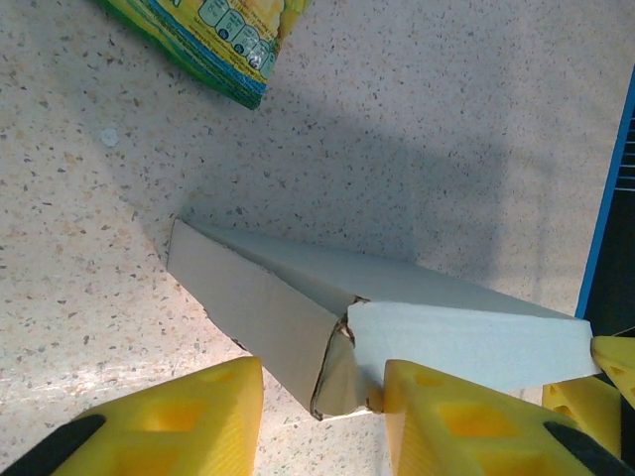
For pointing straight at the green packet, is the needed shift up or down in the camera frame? up
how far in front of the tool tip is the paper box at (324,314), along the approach roughly 0.014 metres
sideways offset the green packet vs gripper left: 0.043 metres
